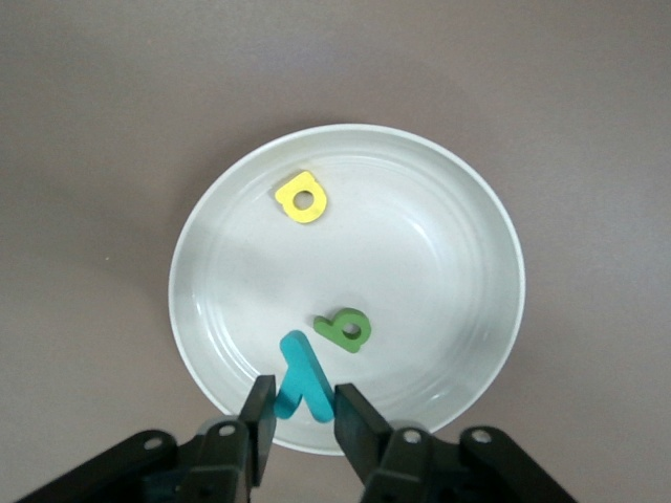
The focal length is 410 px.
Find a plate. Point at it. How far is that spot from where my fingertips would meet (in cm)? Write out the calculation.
Where the fingertips would meet: pixel (311, 400), depth ≈ 16.4 cm
Plate: pixel (411, 245), depth ≈ 23.9 cm
Ahead = object depth - fingertip depth = 23.9 - 16.4 = 7.5 cm
Right of the fingertips ≈ 5.4 cm
Down from the fingertips ≈ -6.4 cm
Distance = √(ahead² + right² + down²) = √(7.5² + 5.4² + (-6.4)²) = 11.2 cm
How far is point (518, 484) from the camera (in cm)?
9.2
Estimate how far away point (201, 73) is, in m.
0.214
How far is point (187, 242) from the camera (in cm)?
21.3
